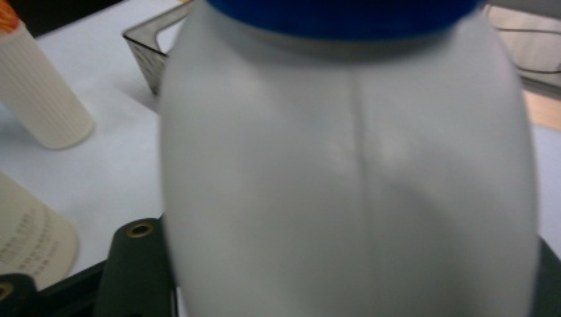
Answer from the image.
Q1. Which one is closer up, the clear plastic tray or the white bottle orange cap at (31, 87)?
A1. white bottle orange cap

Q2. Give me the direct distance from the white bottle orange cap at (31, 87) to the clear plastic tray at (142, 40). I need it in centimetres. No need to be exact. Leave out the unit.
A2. 12

